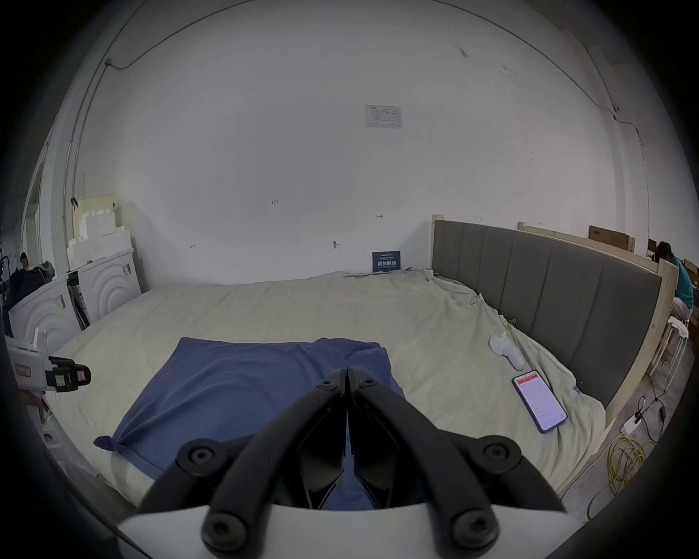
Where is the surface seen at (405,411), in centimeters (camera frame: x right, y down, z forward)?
(2.0, 4.8, 6.5)

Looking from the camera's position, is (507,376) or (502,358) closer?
(507,376)

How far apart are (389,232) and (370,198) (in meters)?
0.23

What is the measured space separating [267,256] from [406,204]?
2.956 feet

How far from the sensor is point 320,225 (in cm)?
116.8

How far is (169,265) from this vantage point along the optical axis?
1.16 metres

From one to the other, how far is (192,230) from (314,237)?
33.62 inches

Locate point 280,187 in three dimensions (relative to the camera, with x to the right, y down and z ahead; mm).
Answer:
(-405, -539, 1080)

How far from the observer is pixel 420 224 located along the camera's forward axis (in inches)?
47.32

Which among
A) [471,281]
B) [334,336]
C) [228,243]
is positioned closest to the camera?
[334,336]

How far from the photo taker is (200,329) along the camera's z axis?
0.62 meters

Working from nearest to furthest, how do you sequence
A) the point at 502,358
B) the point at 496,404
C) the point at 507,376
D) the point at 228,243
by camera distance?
the point at 496,404
the point at 507,376
the point at 502,358
the point at 228,243

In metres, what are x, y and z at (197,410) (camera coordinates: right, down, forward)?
(-0.331, 0.283, 0.309)

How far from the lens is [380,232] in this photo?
3.956 feet

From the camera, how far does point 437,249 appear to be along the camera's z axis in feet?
3.54

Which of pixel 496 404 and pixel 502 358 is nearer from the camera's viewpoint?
pixel 496 404

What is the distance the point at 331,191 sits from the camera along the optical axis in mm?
1115

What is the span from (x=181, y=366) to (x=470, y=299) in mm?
981

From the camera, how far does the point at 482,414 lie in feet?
0.95

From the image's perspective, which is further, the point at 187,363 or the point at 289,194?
the point at 289,194

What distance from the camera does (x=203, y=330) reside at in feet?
2.00

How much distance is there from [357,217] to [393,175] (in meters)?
0.34

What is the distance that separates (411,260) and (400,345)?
2.764 feet
